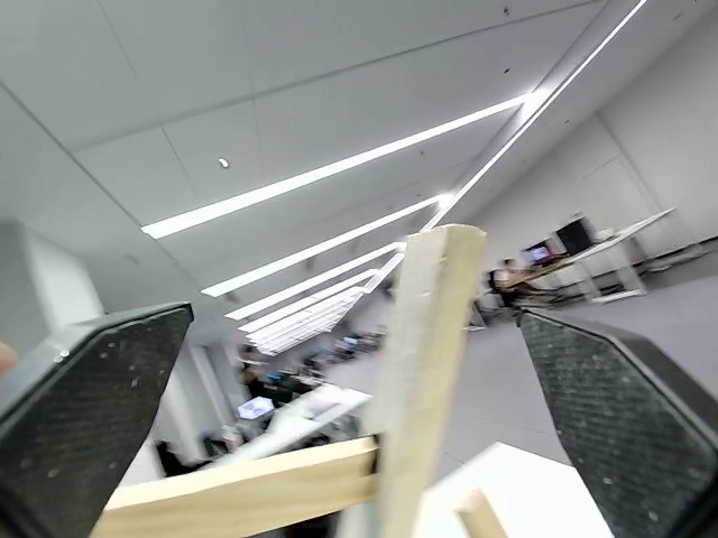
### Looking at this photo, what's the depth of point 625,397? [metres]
around 0.061 m

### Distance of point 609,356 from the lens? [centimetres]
around 6.5 cm

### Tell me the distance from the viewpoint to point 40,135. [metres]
around 1.741 m

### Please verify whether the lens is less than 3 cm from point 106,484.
nope

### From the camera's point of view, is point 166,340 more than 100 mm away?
nope

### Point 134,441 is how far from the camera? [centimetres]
around 7.3 cm

